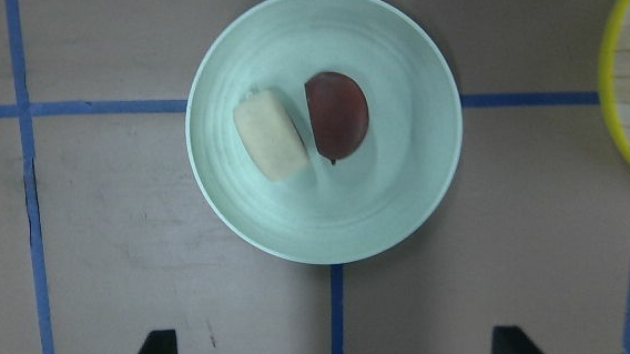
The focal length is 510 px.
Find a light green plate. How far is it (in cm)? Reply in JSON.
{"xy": [341, 212], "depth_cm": 38.8}
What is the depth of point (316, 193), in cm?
38.5
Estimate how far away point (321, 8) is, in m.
0.351
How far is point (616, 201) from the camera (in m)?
0.388
